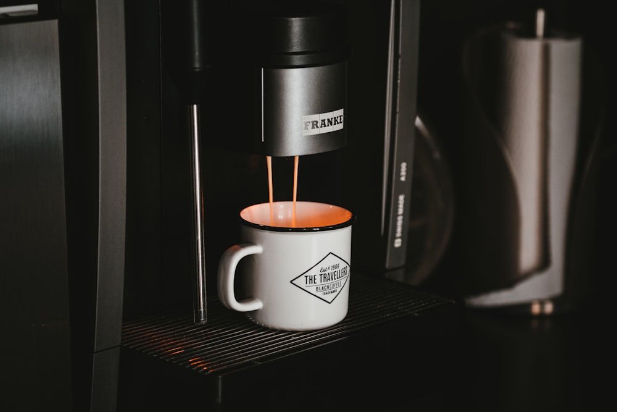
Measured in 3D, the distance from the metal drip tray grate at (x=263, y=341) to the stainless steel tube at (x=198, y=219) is 103 millimeters.
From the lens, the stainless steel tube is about 968 millimeters away.
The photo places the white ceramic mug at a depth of 975 millimeters.
